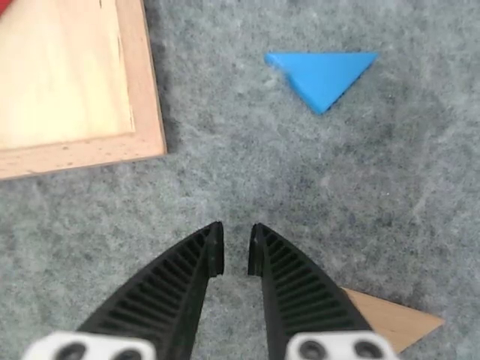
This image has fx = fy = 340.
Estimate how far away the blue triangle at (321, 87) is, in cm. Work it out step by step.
True size ~ 2.5 cm
Edge pixels: (321, 53), (321, 112)
Size in the image = 112 - 53 = 59 px
Distance = focal length * true size / size in the image = 340 * 2.5 / 59 = 14.4 cm
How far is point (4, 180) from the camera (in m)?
0.135
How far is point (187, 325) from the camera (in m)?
0.091
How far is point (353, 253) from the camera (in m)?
0.153
